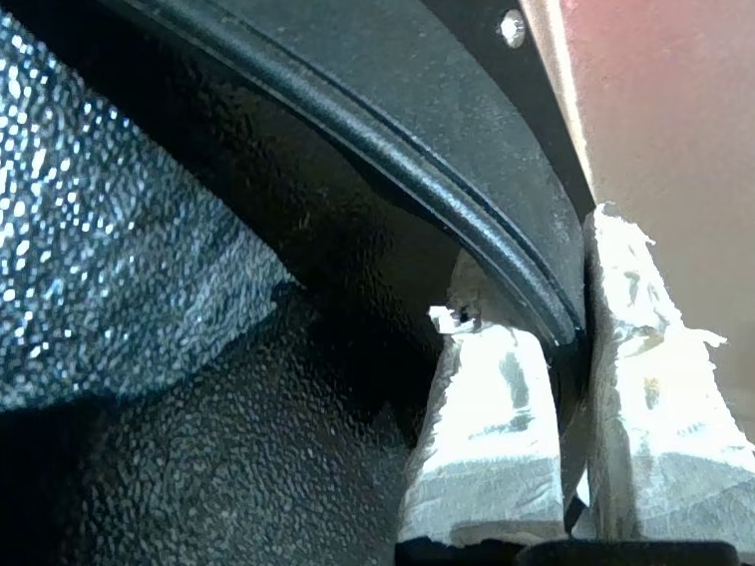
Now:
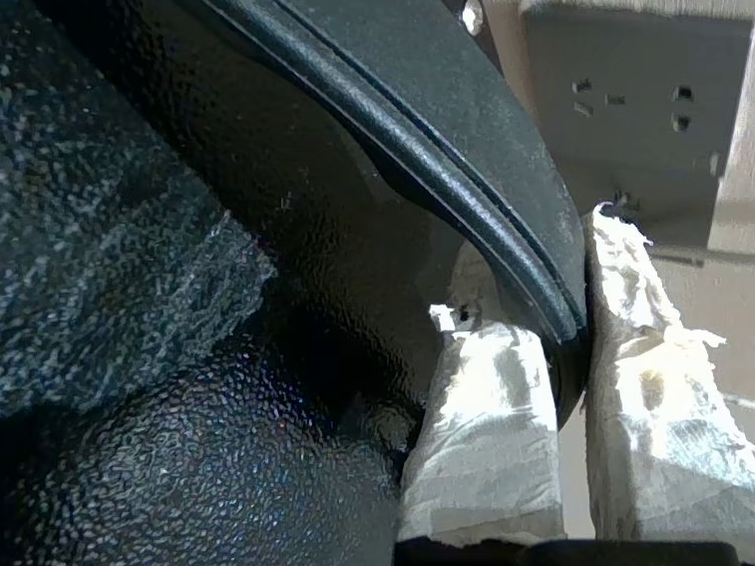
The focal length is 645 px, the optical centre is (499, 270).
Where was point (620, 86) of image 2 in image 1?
out of view
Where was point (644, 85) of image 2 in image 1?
out of view
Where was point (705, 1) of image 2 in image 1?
out of view
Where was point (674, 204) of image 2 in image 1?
out of view
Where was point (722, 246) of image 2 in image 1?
out of view
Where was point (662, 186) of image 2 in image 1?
out of view
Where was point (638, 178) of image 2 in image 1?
out of view
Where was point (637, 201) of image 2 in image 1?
out of view
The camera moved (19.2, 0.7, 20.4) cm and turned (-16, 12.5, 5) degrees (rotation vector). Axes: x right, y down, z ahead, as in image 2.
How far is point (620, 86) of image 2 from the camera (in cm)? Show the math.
Match in image 1: out of view, so can't triangulate
Estimated depth ≈ 29.6 cm
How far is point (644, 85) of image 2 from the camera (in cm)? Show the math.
Match in image 1: out of view, so can't triangulate
Estimated depth ≈ 29.2 cm
